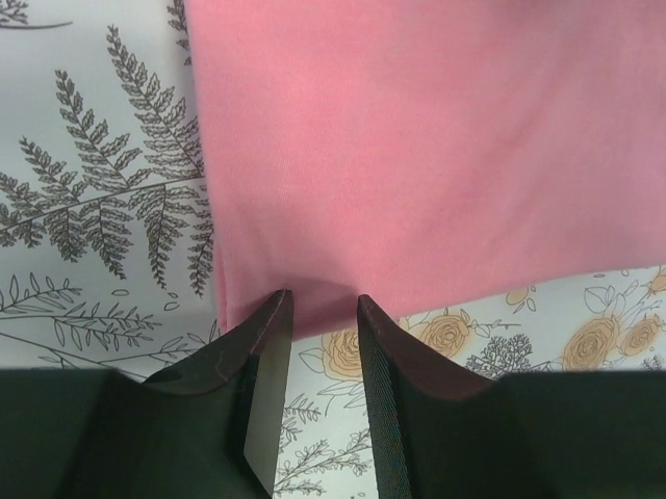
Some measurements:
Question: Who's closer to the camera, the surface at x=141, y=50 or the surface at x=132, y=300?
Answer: The surface at x=141, y=50

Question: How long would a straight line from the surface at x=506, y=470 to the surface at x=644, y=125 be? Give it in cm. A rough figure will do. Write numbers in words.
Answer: Nineteen centimetres

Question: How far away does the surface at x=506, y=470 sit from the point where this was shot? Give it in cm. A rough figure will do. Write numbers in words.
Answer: Three centimetres

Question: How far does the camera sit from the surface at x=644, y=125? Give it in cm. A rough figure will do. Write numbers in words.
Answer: Seventeen centimetres

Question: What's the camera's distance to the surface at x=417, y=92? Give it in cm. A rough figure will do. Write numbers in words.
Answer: Thirteen centimetres

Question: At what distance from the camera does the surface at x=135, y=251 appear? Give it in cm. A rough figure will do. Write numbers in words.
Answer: Thirteen centimetres

